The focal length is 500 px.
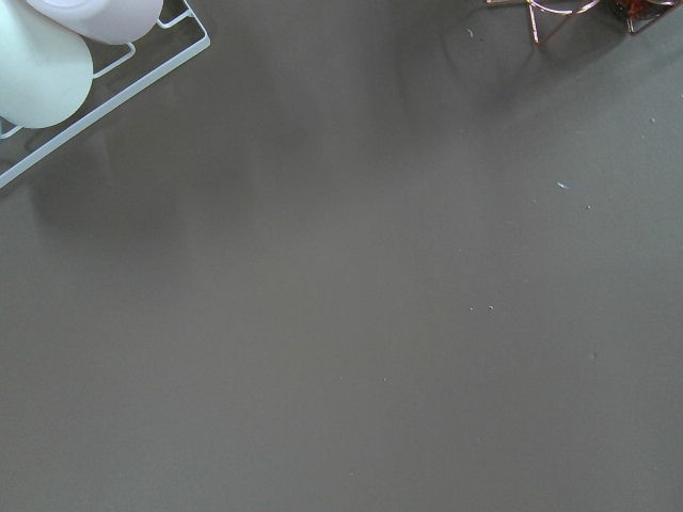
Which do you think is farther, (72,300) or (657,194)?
(657,194)

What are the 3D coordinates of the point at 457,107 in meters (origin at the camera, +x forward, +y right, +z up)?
(0.430, 0.100, 0.131)

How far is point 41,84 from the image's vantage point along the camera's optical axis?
11.94 inches

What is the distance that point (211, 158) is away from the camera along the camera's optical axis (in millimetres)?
417

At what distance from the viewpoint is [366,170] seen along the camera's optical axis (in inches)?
16.70

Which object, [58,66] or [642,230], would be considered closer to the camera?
[58,66]

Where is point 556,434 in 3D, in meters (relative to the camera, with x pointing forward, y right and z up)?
(0.429, 0.186, -0.152)

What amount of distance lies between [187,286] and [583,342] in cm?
34.3

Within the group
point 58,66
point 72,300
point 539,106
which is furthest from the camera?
point 539,106

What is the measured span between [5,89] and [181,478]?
0.313 metres

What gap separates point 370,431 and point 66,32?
366 millimetres

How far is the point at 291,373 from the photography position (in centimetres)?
41.7

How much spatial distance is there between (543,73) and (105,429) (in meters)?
0.480

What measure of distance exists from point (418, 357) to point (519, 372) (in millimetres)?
89

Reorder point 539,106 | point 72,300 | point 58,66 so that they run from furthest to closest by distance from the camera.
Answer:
point 539,106 → point 72,300 → point 58,66

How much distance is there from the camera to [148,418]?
41.0 cm

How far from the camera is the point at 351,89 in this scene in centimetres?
42.5

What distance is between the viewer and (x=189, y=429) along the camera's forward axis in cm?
41.1

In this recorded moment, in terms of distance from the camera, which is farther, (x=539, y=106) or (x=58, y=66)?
(x=539, y=106)

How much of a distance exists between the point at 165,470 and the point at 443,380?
24.3 centimetres

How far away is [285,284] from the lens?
41.8 cm

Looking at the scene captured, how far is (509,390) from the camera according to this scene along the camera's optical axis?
0.428 meters

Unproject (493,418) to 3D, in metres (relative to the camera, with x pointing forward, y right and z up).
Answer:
(0.426, 0.130, -0.137)
